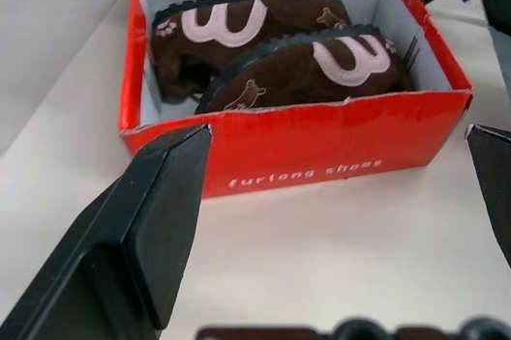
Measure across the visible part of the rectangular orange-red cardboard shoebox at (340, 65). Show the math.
True span ≈ 18.9 cm
Edges: (125, 69), (458, 63)
Span in the image = √((458 - 125)² + (69 - 63)²) = 333 px
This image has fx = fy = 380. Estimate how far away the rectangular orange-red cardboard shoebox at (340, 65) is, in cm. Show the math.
Distance from the camera = focal length × true span / span in the image = 380 × 18.9 / 333 = 21.6 cm
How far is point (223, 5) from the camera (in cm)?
25.7
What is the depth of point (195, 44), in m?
0.248
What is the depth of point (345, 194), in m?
0.255
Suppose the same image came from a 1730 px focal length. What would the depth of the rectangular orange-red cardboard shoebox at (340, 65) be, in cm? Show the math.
Distance from the camera = focal length × true span / span in the image = 1730 × 18.9 / 333 = 98.2 cm
